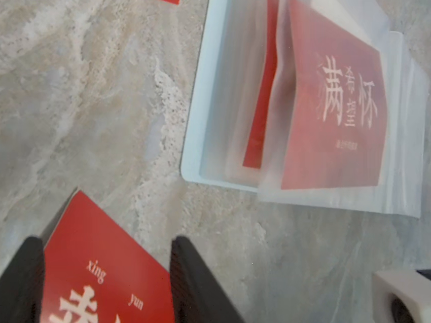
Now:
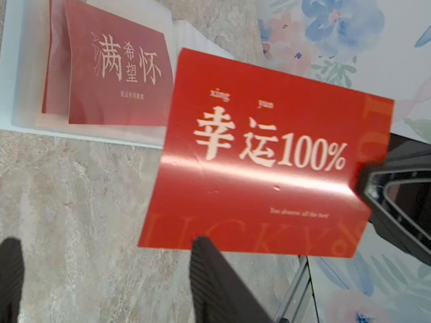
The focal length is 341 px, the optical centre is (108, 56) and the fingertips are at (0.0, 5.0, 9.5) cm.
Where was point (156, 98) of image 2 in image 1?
[370, 149]
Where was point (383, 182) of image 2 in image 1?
out of view
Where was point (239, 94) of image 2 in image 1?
out of view
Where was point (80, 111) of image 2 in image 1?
[296, 169]
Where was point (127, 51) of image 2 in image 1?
[348, 81]
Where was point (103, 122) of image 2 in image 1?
[316, 185]
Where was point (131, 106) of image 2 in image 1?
[344, 160]
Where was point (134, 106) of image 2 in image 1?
[347, 160]
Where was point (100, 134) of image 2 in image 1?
[304, 197]
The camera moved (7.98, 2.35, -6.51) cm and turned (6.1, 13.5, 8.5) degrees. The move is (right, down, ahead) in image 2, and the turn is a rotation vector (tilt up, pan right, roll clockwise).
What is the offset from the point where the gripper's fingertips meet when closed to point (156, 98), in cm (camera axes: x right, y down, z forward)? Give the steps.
In image 1: (370, 149)
Lens distortion: small
With the camera's turn undone = (370, 149) rotated by (-6.1, -13.5, -8.5) degrees = (277, 143)
Parallax in x = 277 - 156 = 121 px
Pixels from centre = 277 - 108 = 169 px
Depth = (focal length * move right - pixels from centre * move ahead) / parallax = (341 * 7.98 - 169 * (-6.51)) / 121 = (2721.18 - (-1100.19)) / 121 = 3821.37 / 121 = 31.6 cm
Right of the camera: about 4.5 cm
Down from the camera: about 3.7 cm
Offset = (right, down, depth) - fingertips = (4.5, 3.7, 31.6) - (0.0, 5.0, 9.5) = (4.5, -1.3, 22.1) cm
If I closed now, would that point be between the fingertips? no
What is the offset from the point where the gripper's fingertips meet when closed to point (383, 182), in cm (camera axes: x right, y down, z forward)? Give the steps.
In image 1: out of view, so can't triangulate
Depth: about 19.1 cm
Right of the camera: about 15.5 cm
Down from the camera: about 6.6 cm
Offset = (right, down, depth) - fingertips = (15.5, 6.6, 19.1) - (0.0, 5.0, 9.5) = (15.5, 1.6, 9.6) cm
If I closed now, would that point be between the fingertips? no
